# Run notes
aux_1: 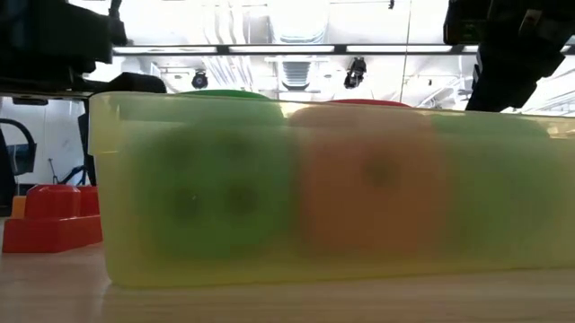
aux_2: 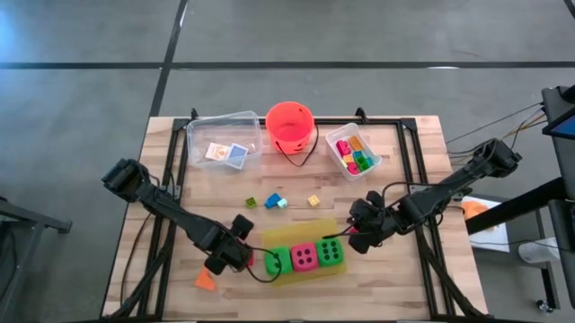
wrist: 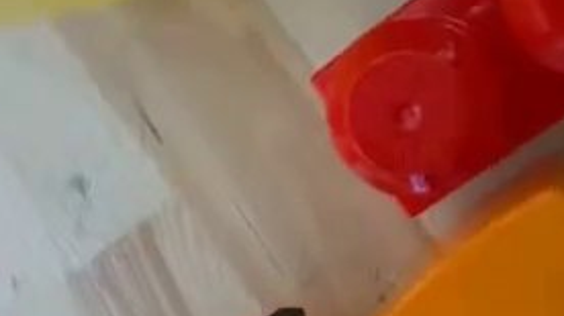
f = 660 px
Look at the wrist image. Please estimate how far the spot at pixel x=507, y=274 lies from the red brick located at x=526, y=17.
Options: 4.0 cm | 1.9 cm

4.0 cm

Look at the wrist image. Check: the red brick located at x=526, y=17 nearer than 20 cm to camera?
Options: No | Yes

Yes

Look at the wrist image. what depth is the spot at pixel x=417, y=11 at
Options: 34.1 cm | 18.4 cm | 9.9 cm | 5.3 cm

9.9 cm

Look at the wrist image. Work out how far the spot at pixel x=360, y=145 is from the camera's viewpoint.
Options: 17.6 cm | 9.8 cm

9.8 cm

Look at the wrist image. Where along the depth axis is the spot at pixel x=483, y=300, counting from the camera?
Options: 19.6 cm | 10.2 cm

10.2 cm

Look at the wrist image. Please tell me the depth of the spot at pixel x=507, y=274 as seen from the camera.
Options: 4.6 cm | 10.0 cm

10.0 cm

